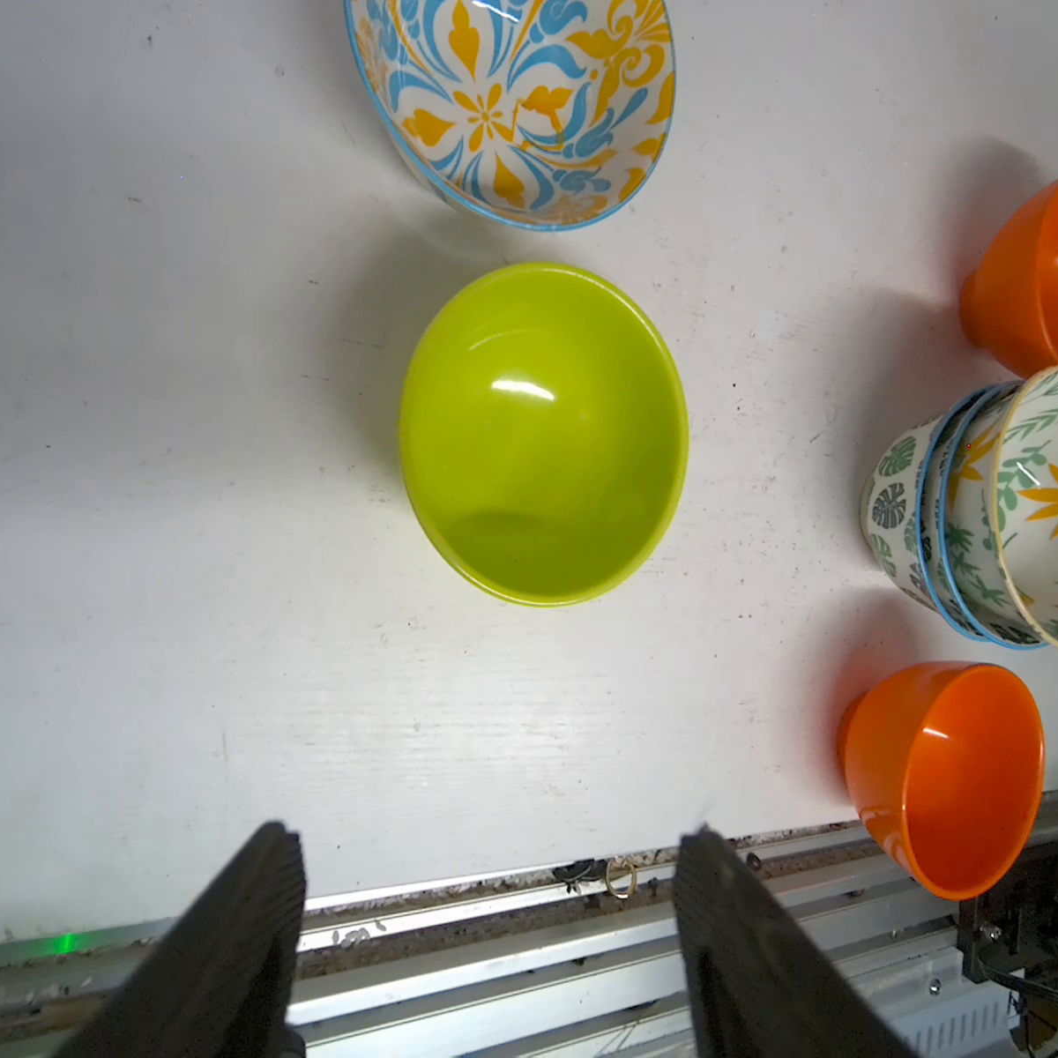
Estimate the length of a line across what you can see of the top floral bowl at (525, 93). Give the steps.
Actual size ≈ 11.0 cm
Opposite edges: (381, 115), (671, 115)
Size in the image = 671 - 381 = 290 px
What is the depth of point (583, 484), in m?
0.250
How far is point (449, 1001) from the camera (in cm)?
26.4
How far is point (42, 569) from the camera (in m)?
0.204
